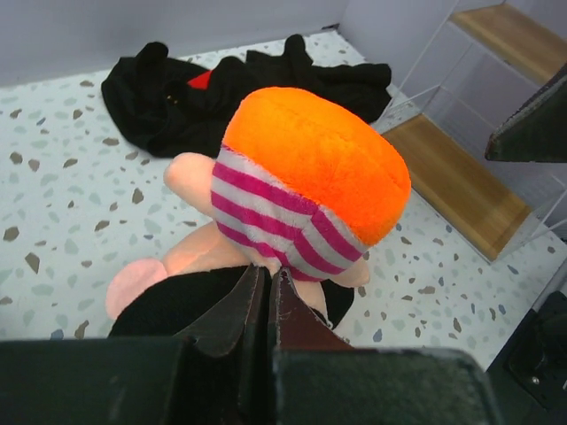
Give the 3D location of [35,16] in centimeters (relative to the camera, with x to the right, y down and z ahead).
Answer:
(-35.1, -27.6, 47.4)

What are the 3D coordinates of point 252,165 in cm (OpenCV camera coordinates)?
(-1.4, -1.9, 13.0)

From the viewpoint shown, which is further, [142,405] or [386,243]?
[386,243]

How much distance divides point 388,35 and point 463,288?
601mm

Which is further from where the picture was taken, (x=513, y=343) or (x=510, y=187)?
(x=510, y=187)

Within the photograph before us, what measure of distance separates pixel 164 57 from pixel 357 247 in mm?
552

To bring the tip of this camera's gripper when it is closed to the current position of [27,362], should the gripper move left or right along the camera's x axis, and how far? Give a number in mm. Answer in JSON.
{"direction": "left", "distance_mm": 16}

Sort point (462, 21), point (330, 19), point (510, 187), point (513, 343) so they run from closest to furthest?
point (462, 21), point (513, 343), point (510, 187), point (330, 19)

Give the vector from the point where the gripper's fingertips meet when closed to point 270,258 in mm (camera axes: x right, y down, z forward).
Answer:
(1, -7, -12)

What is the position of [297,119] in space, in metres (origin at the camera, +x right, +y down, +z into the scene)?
(0.003, -0.036, 0.129)

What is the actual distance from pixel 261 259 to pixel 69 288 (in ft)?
1.090

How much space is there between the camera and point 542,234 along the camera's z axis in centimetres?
64.5

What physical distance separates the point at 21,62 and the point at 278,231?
58.6cm

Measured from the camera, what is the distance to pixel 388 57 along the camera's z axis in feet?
2.689

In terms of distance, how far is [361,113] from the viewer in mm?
653

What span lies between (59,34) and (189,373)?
2.104 ft

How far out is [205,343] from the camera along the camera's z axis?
0.069 m

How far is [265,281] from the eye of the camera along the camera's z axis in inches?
4.72

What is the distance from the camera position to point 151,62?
544 millimetres

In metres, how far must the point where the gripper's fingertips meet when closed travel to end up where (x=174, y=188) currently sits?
0.056

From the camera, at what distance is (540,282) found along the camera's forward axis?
574 mm

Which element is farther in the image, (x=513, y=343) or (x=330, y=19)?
(x=330, y=19)

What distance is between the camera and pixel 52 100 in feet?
1.641

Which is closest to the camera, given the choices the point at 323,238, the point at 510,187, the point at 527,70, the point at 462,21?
the point at 323,238

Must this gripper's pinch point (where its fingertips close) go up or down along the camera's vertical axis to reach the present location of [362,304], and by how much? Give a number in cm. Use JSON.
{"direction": "down", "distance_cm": 9.4}

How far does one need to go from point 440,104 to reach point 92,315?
724mm

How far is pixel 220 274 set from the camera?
0.143 meters
